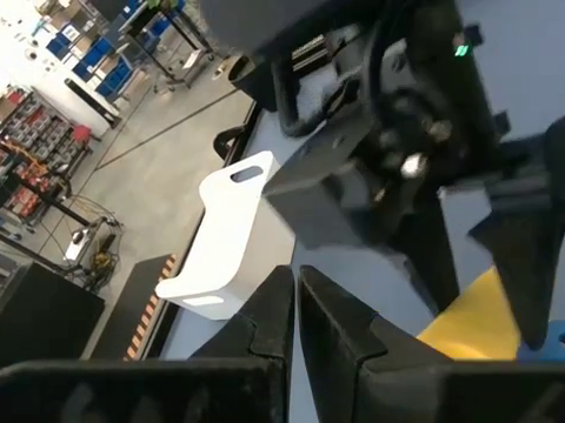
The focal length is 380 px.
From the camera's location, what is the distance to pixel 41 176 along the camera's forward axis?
3.68 meters

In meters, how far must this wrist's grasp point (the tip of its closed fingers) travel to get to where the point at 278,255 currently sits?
0.33

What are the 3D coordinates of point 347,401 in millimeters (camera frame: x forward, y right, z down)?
(63, 11, 31)

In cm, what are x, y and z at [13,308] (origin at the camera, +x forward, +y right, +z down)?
(222.3, -165.5, 59.7)

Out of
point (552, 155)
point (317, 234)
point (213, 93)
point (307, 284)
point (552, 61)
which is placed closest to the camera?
point (307, 284)

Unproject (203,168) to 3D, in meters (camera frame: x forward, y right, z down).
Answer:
(3.227, -0.682, -0.366)

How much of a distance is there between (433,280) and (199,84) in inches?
199.93

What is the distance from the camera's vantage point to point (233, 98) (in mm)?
3766

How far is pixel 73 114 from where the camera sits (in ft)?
17.29

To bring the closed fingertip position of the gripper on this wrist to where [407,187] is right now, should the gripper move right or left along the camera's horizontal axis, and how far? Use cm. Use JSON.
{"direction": "right", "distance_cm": 4.3}

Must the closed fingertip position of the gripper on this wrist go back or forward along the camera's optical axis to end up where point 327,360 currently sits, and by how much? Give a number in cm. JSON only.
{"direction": "back", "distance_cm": 3.6}

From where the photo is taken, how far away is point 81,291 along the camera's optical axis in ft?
8.55

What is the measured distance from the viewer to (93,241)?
131.82 inches

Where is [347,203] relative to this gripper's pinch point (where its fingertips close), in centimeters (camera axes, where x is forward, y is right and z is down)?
(1.7, 1.8, -2.3)

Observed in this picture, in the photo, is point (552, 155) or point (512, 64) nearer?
point (552, 155)

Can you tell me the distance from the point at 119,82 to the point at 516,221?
20.975ft

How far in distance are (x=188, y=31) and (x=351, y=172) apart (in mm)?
5571

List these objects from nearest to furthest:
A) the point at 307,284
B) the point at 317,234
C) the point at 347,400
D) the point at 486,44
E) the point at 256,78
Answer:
1. the point at 347,400
2. the point at 307,284
3. the point at 317,234
4. the point at 486,44
5. the point at 256,78

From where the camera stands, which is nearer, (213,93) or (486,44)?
(486,44)

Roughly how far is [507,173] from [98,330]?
294.6cm

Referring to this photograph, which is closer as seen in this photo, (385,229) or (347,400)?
(347,400)

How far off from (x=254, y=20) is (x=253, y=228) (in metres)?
0.30

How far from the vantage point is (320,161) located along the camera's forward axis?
136 mm

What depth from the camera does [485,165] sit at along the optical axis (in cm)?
14.8

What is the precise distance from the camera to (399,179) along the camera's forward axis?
0.14 m

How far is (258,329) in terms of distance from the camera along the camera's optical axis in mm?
67

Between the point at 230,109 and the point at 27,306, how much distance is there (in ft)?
7.71
